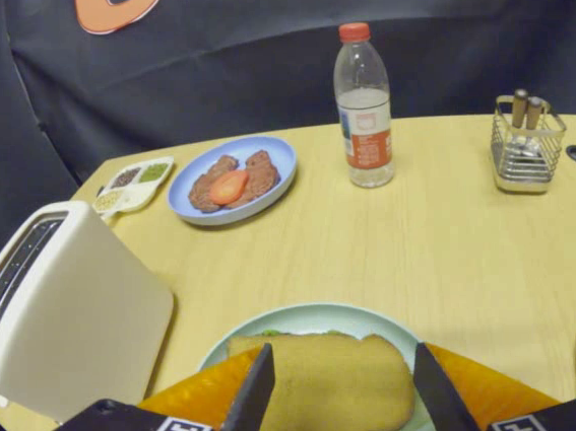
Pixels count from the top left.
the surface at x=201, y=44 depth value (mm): 619
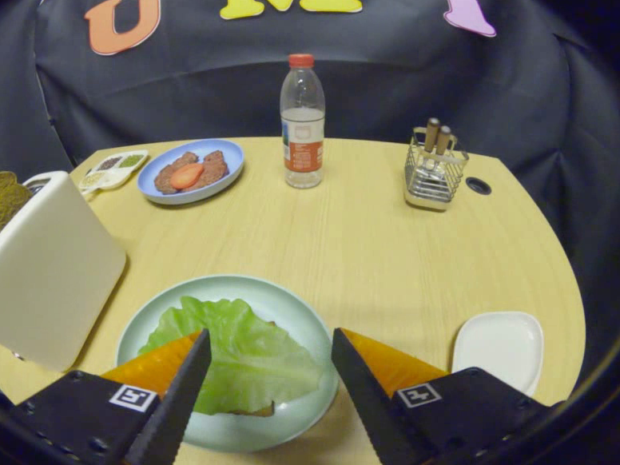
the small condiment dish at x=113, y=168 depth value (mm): 449
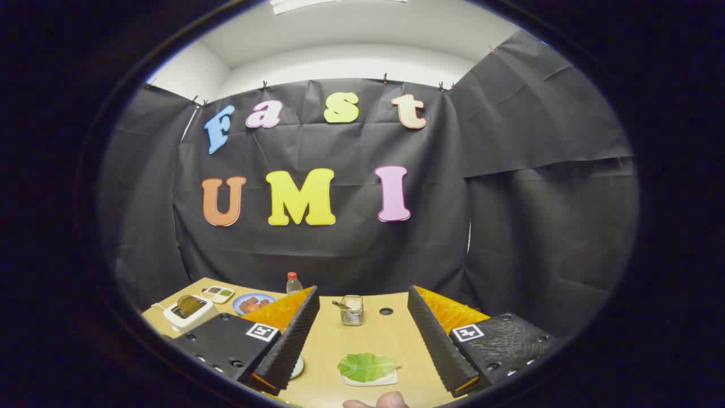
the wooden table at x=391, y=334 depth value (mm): 461
